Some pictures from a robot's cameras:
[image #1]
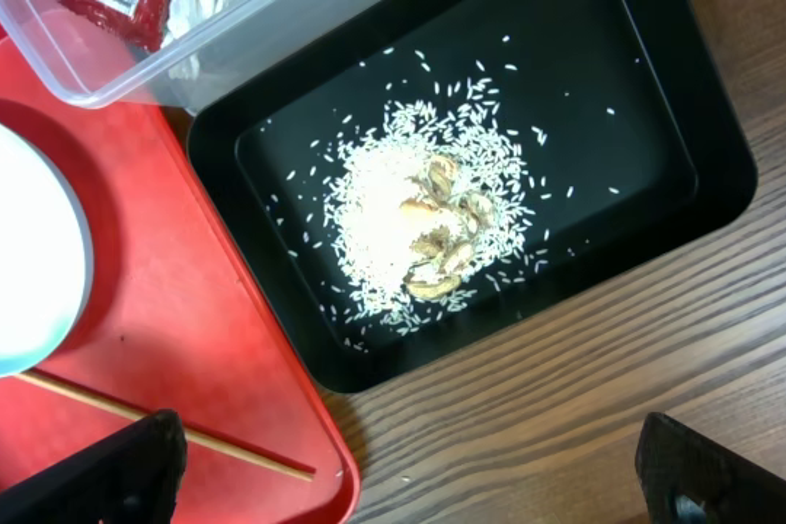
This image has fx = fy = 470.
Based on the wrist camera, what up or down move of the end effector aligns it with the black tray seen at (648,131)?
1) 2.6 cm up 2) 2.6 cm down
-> 1
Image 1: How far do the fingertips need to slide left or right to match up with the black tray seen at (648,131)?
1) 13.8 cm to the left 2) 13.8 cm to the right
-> 2
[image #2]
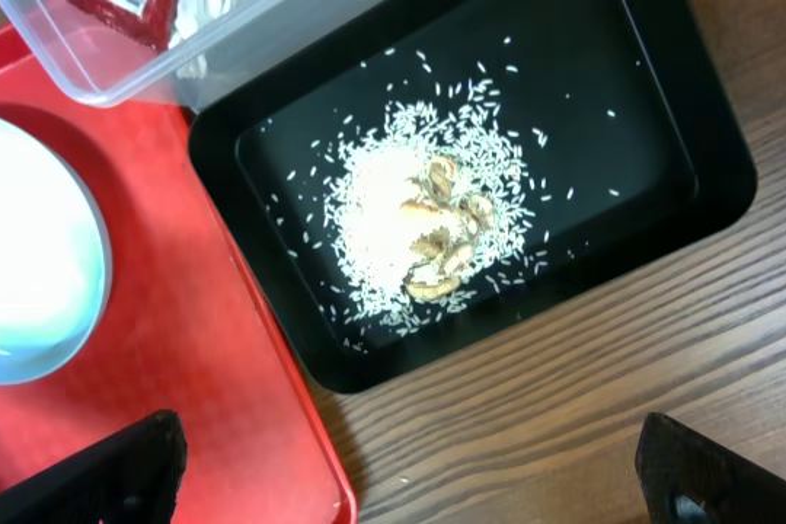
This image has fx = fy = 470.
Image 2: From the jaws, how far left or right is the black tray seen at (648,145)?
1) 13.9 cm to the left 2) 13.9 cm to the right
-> 2
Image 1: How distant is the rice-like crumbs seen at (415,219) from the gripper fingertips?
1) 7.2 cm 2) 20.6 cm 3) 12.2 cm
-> 2
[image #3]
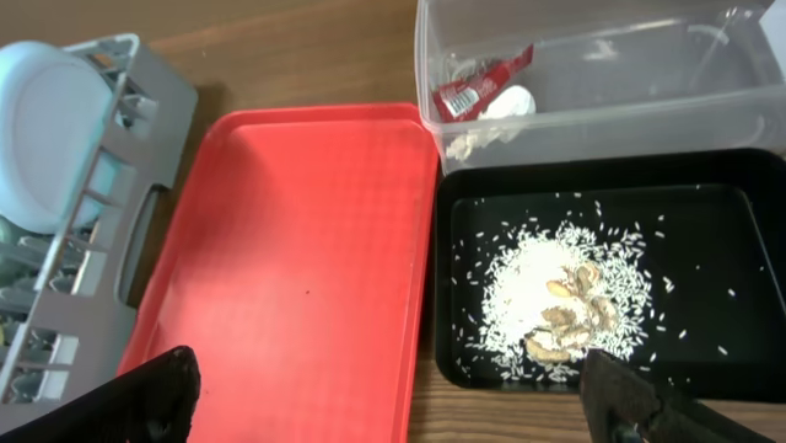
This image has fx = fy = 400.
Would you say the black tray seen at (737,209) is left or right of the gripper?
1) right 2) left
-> 1
